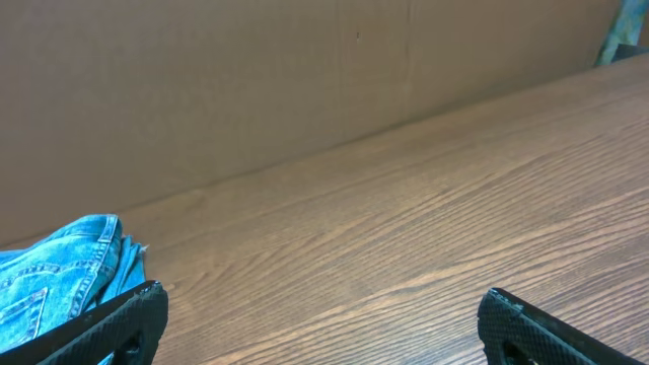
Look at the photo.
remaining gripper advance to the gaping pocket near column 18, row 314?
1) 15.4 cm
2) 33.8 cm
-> 1
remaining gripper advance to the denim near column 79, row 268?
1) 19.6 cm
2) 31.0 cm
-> 1
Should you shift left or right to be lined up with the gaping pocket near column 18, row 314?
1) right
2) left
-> 2
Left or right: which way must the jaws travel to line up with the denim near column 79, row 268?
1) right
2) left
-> 2
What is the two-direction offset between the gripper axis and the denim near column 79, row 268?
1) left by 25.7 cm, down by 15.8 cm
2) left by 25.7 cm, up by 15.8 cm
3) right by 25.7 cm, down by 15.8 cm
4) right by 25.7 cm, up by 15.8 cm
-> 1
